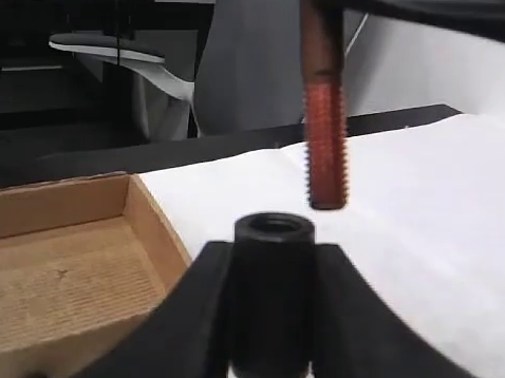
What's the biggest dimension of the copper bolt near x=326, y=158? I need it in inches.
Best guess, 1.6in.
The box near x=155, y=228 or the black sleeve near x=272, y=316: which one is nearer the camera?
The black sleeve is nearer.
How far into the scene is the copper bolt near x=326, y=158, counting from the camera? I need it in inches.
It's 4.0in away.
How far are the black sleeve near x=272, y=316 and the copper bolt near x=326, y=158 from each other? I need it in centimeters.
Approximately 3.4cm.
